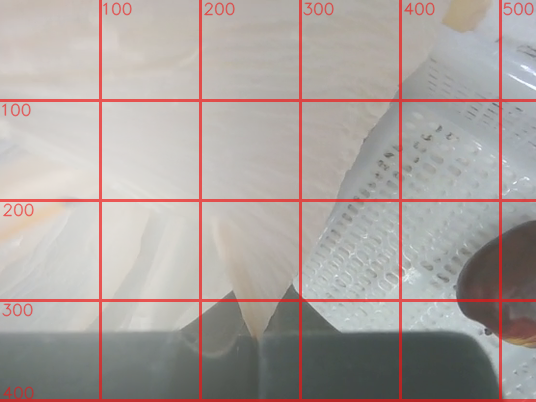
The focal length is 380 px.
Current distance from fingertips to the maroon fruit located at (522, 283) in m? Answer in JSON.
{"estimate_m": 0.18}
